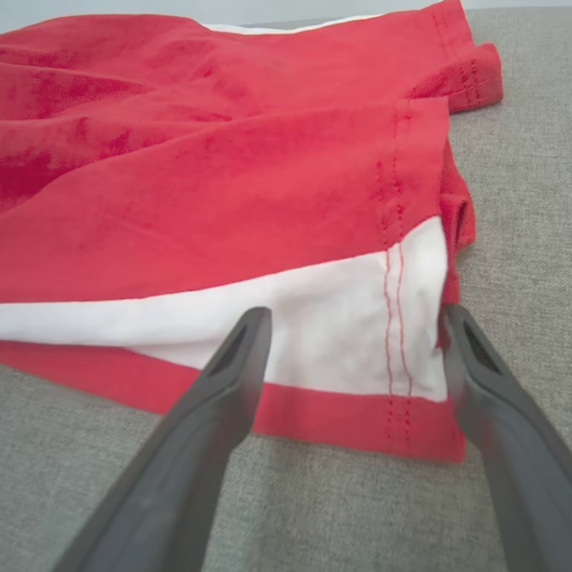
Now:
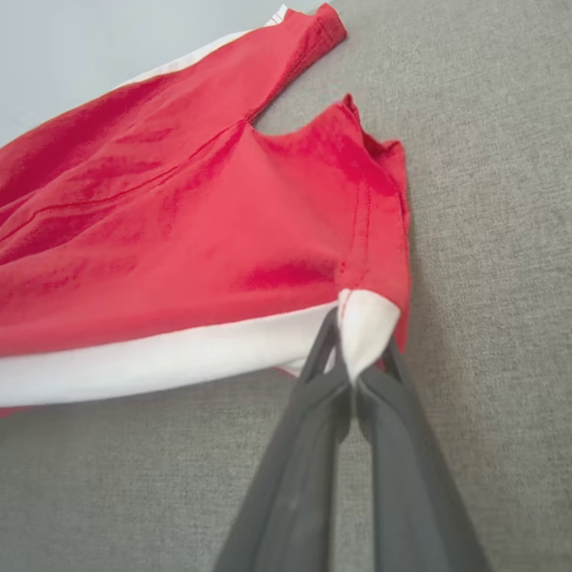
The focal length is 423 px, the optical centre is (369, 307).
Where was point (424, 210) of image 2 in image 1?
[469, 305]
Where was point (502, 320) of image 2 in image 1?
hidden
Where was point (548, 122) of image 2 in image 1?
out of view
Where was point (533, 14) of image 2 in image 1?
out of view
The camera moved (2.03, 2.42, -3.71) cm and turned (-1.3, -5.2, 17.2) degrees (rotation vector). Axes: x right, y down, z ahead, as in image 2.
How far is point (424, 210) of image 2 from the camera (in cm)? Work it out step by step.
Match in image 1: (469, 305)
Lens distortion: small
Without the rotation = (469, 305) rotated by (1.3, 5.2, -17.2) degrees = (503, 259)
Disparity in x = 503 − 424 = 79 px
Pixels from centre = 503 − 369 = 134 px
Depth = (focal length × move right − pixels from centre × move ahead) / disparity = (423 × 2.03 − 134 × (-3.71)) / 79 = (858.69 − (-497.14)) / 79 = 1355.83 / 79 = 17.2 cm
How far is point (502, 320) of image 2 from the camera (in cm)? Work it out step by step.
Match in image 1: hidden, so can't triangulate
Depth ≈ 13.5 cm
